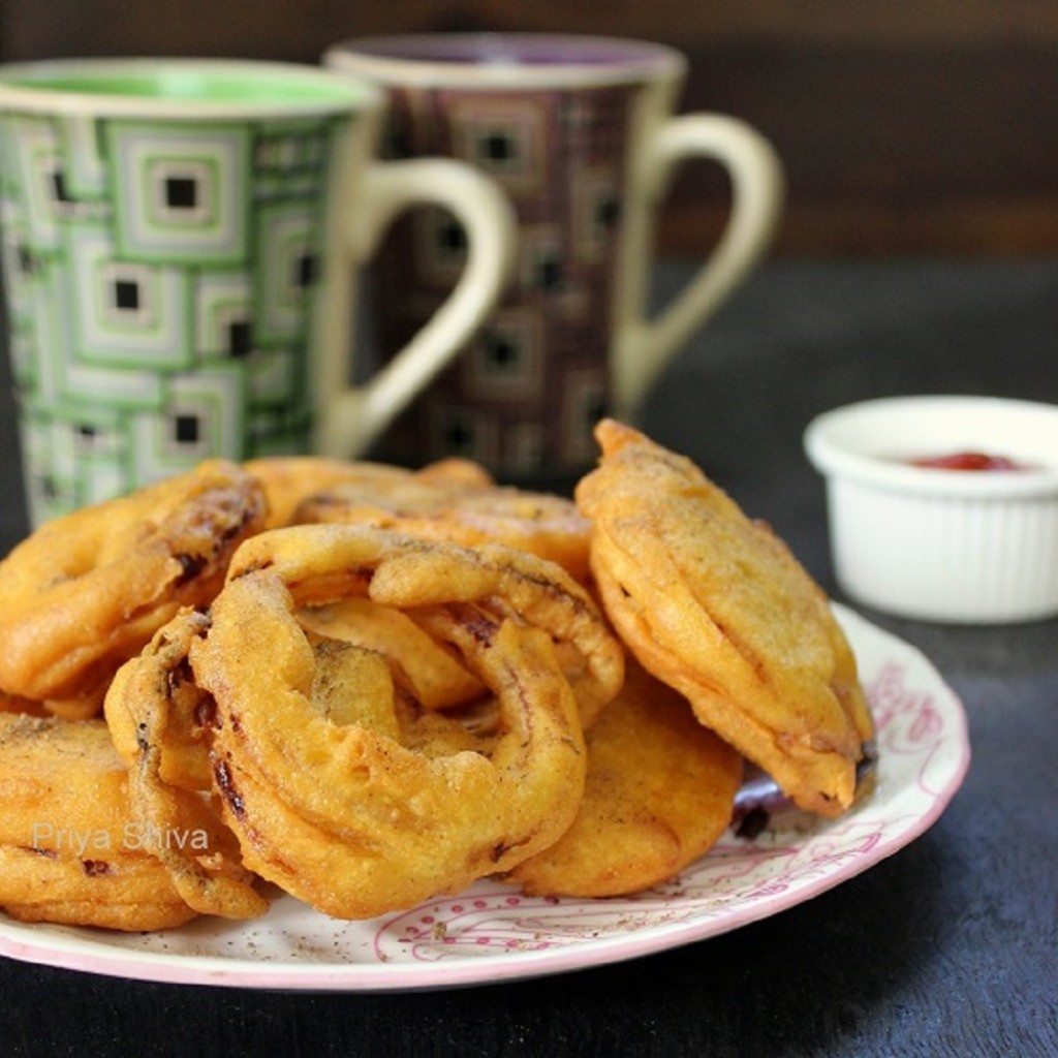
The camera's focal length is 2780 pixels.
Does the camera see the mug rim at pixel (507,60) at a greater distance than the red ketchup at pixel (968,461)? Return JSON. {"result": true}
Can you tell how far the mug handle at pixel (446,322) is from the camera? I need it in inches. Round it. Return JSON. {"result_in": 24}
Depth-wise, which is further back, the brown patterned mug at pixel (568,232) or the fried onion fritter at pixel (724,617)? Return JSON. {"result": "brown patterned mug"}
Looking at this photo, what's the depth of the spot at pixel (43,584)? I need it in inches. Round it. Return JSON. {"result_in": 19}
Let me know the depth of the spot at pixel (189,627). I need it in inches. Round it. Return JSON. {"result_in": 17}
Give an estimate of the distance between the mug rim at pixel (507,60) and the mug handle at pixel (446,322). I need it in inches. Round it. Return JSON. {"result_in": 4}
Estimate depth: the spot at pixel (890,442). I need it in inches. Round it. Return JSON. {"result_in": 25}
